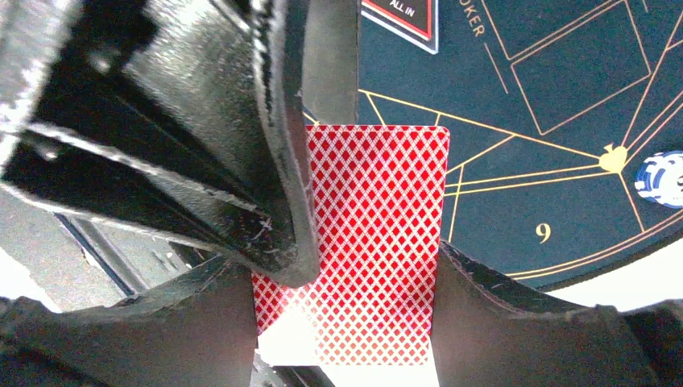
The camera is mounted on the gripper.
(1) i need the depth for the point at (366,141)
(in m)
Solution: Approximately 0.10 m
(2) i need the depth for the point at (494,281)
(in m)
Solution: Approximately 0.09 m
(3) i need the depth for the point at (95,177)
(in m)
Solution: Approximately 0.08 m
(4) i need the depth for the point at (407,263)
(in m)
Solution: Approximately 0.11 m
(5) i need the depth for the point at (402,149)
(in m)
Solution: Approximately 0.10 m
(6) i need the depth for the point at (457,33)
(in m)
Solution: Approximately 0.25 m
